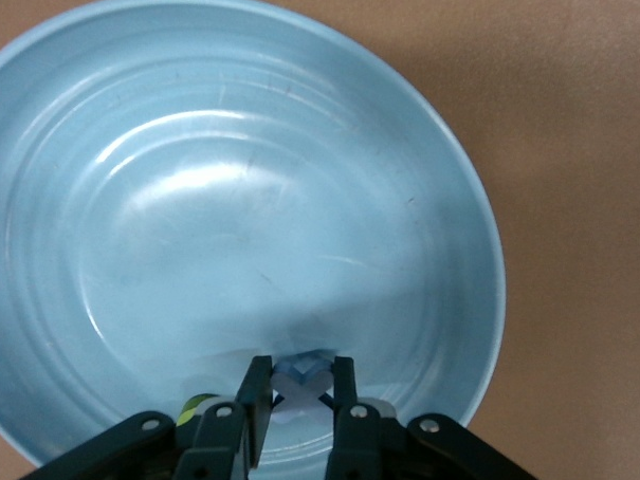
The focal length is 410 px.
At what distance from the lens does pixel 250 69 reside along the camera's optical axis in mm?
130

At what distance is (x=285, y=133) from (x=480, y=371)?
105 mm

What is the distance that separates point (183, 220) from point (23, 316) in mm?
77

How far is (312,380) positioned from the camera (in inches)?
5.88

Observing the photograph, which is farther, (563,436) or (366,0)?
(563,436)

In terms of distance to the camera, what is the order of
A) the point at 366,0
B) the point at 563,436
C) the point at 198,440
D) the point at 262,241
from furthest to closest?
the point at 563,436 → the point at 262,241 → the point at 366,0 → the point at 198,440

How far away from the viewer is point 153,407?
0.177m

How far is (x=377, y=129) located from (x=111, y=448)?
11.6cm

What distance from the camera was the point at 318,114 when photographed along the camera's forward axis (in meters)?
0.135

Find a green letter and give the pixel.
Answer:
(194, 408)

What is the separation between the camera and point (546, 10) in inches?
5.06

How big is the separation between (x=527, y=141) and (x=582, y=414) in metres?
0.120

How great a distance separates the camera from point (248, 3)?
10.9cm

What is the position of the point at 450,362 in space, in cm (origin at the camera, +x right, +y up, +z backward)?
(4.8, -4.5, -14.8)

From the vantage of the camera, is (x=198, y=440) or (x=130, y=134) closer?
(x=198, y=440)

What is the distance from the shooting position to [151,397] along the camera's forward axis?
176 millimetres

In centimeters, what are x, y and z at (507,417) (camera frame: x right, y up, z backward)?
(8.0, -7.6, -17.3)

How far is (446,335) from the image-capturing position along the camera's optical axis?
0.149 m

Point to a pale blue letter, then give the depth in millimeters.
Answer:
(303, 376), 155 millimeters
